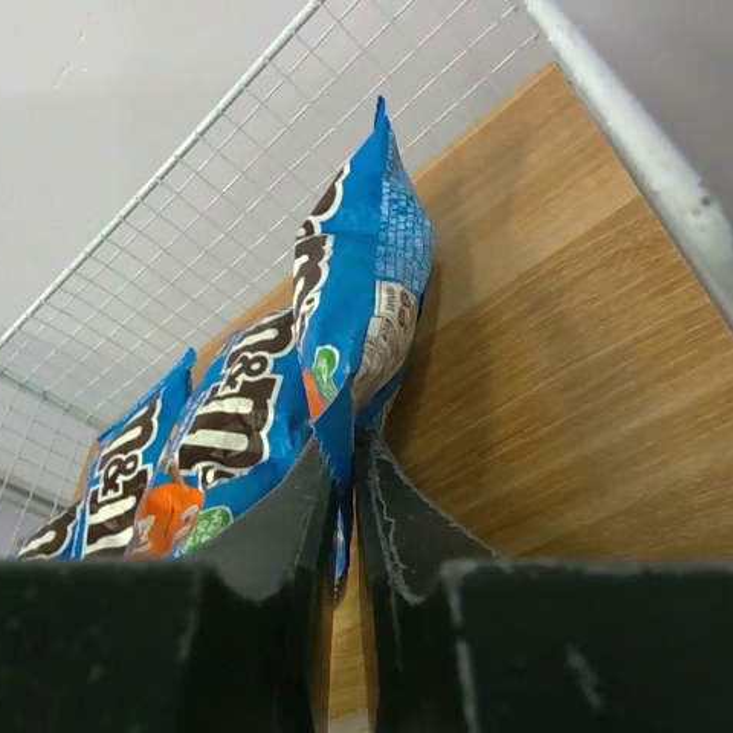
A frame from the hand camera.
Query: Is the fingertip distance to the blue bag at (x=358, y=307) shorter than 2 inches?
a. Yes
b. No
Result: a.
